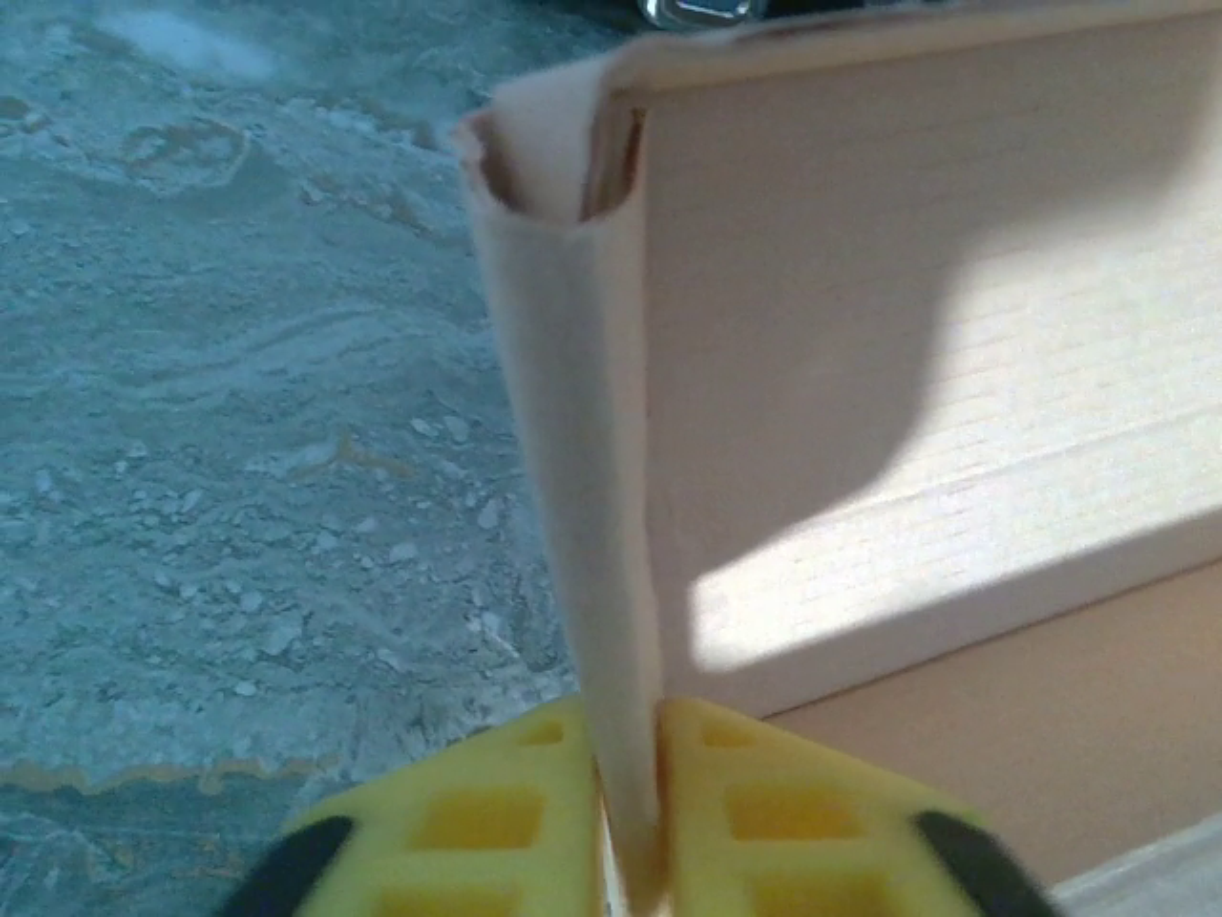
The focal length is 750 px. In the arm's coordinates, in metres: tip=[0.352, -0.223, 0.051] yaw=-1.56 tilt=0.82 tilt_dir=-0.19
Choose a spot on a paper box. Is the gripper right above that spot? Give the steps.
Paper box: pixel (917, 381)
Going straight down, the gripper lands at: (588, 740)
Offset right in the picture ≈ 0.040 m
Offset up in the picture ≈ 0.048 m
Picture right, in the arm's axes = (cos(yaw), sin(yaw)) = (cos(-1.56), sin(-1.56)) = (0.011, -1.000)
Picture up, in the arm's axes = (-sin(yaw), cos(yaw)) = (1.000, 0.011)
Move = offset right * picture right + offset up * picture up = 0.040 * (0.011, -1.000) + 0.048 * (1.000, 0.011) = (0.048, -0.039) m
Target = tip + move = (0.352, -0.223) + (0.048, -0.039) = (0.400, -0.262) m
Distance to move = sqrt(0.048^2 + (-0.039)^2) = 0.062 m
Lined up (within 0.02 m)? 0.062 >= 0.02, so no
